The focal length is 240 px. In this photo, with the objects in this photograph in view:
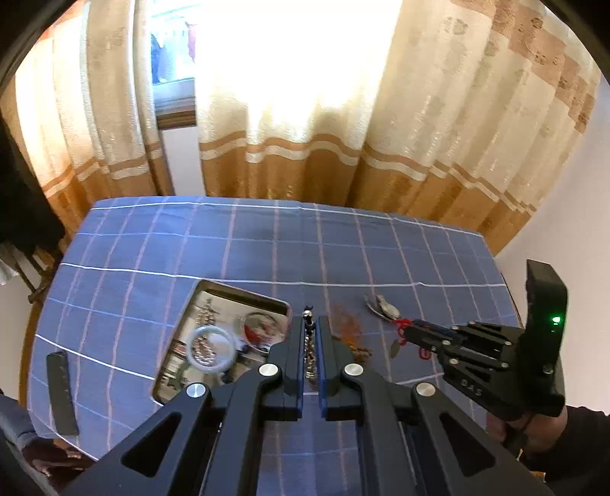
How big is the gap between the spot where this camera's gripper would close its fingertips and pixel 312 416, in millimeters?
231

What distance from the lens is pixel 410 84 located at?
0.518 metres

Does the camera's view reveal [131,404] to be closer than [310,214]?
Yes

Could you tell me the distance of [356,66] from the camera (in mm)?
487

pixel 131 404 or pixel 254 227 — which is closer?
pixel 131 404

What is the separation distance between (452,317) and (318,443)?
34.8cm

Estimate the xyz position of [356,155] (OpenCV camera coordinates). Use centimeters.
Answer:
(16.5, -36.3, 72.2)

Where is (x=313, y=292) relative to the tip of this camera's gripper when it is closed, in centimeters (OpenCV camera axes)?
(1.1, 1.6, 26.6)

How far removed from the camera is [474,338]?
0.591ft

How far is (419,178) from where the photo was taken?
2.514ft

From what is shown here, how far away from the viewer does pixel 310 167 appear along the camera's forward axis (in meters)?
0.820

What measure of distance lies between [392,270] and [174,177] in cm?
91.0

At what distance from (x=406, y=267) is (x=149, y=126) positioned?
35.15 inches

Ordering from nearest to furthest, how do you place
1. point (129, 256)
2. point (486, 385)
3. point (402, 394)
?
1. point (402, 394)
2. point (486, 385)
3. point (129, 256)

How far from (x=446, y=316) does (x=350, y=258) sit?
232 mm

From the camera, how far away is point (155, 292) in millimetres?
342

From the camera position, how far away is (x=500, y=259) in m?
1.305

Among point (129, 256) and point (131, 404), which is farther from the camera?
point (129, 256)

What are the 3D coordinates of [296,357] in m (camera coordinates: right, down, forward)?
(-0.004, 0.037, 0.086)

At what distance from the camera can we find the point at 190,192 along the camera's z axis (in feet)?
2.981

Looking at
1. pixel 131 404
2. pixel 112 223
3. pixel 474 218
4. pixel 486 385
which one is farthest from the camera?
pixel 474 218

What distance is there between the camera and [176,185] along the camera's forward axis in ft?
2.843

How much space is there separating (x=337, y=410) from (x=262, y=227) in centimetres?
42.3

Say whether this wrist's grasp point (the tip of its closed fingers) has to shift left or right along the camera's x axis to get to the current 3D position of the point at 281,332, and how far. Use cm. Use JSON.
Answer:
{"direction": "left", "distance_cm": 3.8}

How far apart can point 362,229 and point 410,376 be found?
12.43 inches

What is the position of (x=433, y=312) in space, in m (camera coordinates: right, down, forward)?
(0.246, 0.097, 0.404)

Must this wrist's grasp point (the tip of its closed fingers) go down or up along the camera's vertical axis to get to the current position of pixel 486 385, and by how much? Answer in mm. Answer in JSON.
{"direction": "down", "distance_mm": 54}
